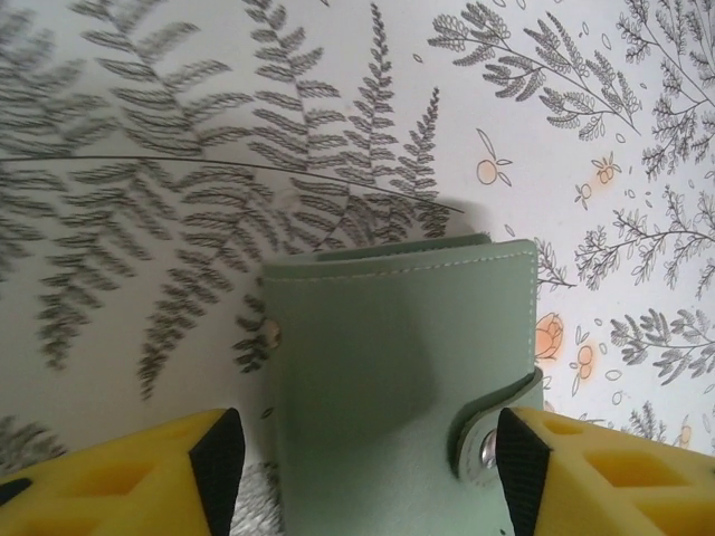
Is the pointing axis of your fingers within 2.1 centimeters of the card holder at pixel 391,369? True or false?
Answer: true
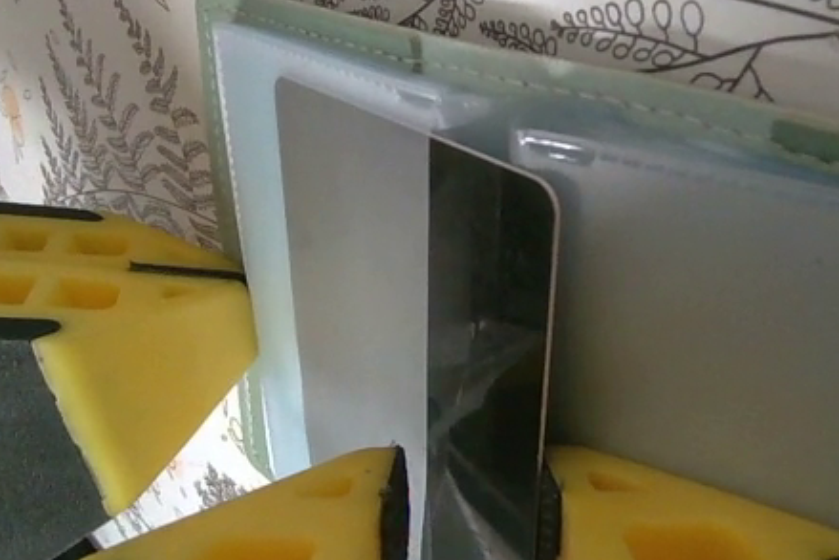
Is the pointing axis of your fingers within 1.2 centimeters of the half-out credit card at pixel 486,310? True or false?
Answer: false
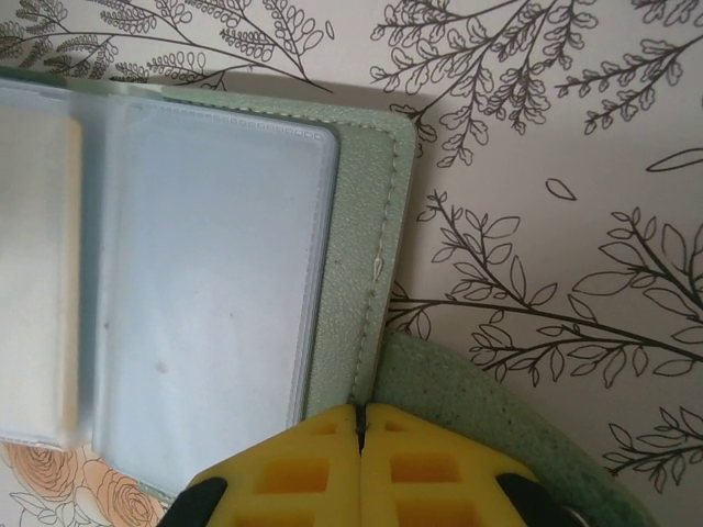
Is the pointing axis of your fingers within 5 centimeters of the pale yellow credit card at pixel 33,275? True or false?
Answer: false
